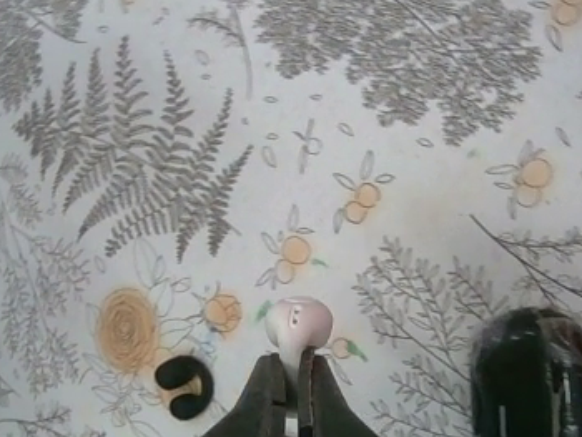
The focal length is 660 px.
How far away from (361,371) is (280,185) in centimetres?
8.2

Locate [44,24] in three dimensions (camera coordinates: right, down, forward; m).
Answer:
(-0.130, -0.102, 0.357)

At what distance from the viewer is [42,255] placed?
0.341m

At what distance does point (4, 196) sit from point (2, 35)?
0.090 metres

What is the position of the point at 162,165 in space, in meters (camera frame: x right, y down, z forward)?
(-0.059, -0.024, 0.303)

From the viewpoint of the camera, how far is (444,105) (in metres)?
0.236

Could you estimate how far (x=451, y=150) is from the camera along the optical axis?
0.765 feet

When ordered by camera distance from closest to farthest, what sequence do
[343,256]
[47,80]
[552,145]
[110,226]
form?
[552,145]
[343,256]
[110,226]
[47,80]

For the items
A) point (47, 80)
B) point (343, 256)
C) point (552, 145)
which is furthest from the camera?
point (47, 80)

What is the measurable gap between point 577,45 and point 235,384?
7.06 inches

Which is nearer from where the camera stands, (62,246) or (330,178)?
(330,178)

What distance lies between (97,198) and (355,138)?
0.140 m

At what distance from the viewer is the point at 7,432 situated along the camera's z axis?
0.342 meters

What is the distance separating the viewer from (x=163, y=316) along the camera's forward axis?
0.963ft

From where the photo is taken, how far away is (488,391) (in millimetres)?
193

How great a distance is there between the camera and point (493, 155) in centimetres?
22.5

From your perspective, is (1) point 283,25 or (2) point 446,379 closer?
(2) point 446,379

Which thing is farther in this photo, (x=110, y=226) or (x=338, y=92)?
(x=110, y=226)

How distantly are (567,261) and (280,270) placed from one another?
0.109m

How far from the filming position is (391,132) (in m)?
0.246

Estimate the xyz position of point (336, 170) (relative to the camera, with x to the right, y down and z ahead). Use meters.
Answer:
(0.018, -0.018, 0.256)

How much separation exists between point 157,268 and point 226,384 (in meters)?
0.064

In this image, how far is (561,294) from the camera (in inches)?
8.18
